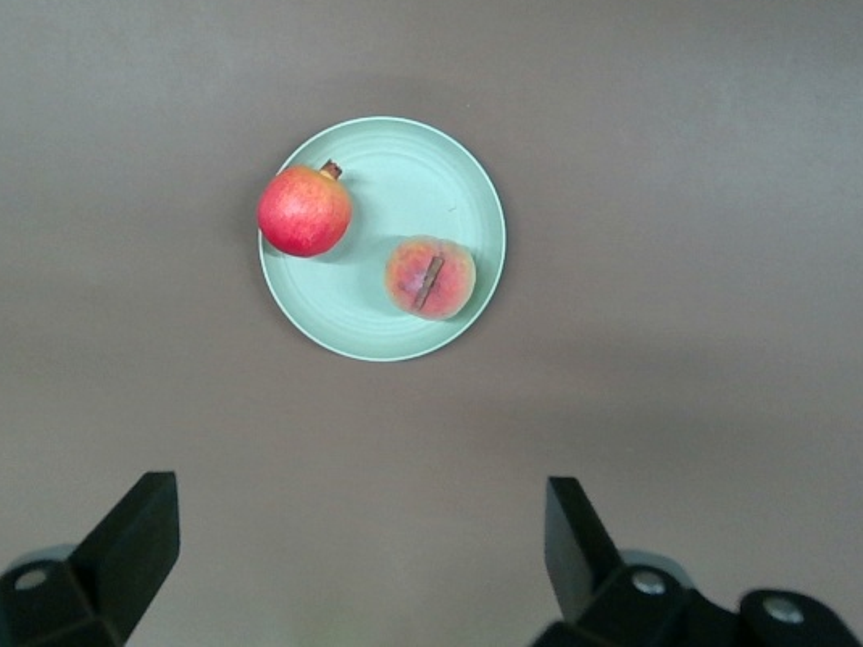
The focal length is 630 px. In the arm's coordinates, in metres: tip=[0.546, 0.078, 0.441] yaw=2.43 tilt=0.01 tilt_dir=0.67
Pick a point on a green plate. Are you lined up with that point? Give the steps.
Green plate: pixel (413, 183)
Where the gripper would land: (393, 274)
Error right in the image: about 0.019 m
Error up in the image: about 0.079 m
Image right, in the arm's axes = (cos(yaw), sin(yaw)) = (cos(2.43), sin(2.43)) = (-0.757, 0.653)
Image up, in the arm's axes = (-sin(yaw), cos(yaw)) = (-0.653, -0.757)
Move = error right * image right + error up * image up = 0.019 * (-0.757, 0.653) + 0.079 * (-0.653, -0.757) = (-0.066, -0.047) m
Goal = tip + move = (0.546, 0.078) + (-0.066, -0.047) = (0.480, 0.031) m
Distance to move = sqrt((-0.066)^2 + (-0.047)^2) = 0.081 m
Lined up (within 0.02 m)? 0.081 >= 0.02, so no
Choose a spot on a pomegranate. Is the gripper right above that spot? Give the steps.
Pomegranate: pixel (302, 207)
Where the gripper would land: (393, 274)
Error right in the image: about -0.076 m
Error up in the image: about 0.060 m
Image right, in the arm's axes = (cos(yaw), sin(yaw)) = (cos(2.43), sin(2.43)) = (-0.757, 0.653)
Image up, in the arm's axes = (-sin(yaw), cos(yaw)) = (-0.653, -0.757)
Move = error right * image right + error up * image up = -0.076 * (-0.757, 0.653) + 0.060 * (-0.653, -0.757) = (0.018, -0.095) m
Goal = tip + move = (0.546, 0.078) + (0.018, -0.095) = (0.564, -0.017) m
Distance to move = sqrt(0.018^2 + (-0.095)^2) = 0.097 m
Lined up (within 0.02 m)? 0.097 >= 0.02, so no
